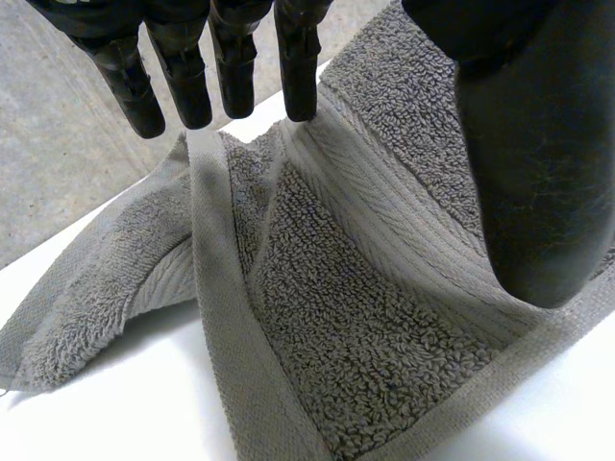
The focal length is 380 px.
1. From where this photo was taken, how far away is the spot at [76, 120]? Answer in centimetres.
The spot at [76, 120] sits about 54.4 cm away.
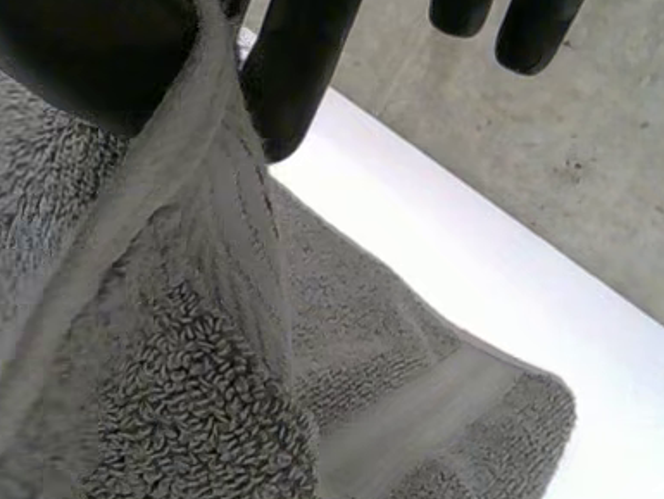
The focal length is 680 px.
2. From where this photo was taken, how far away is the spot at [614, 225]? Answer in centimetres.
The spot at [614, 225] sits about 67.3 cm away.
